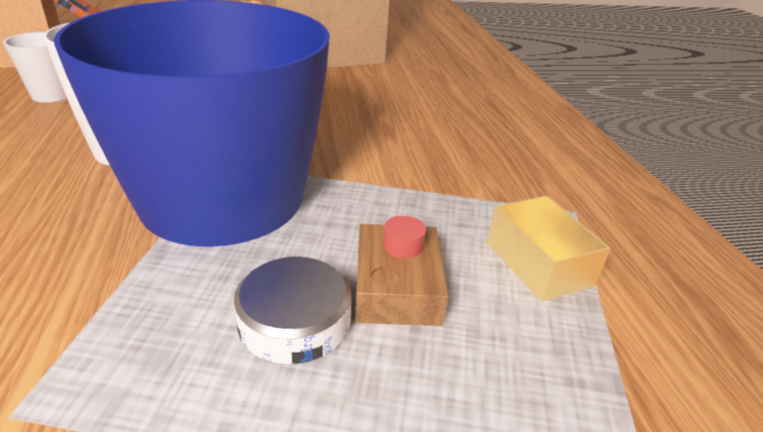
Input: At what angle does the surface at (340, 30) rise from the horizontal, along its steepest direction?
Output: 90°
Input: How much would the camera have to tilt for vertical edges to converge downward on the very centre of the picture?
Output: 55°
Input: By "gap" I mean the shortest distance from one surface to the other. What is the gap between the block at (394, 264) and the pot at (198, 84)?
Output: 7.2cm
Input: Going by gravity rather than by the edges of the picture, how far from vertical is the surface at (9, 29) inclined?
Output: 0°
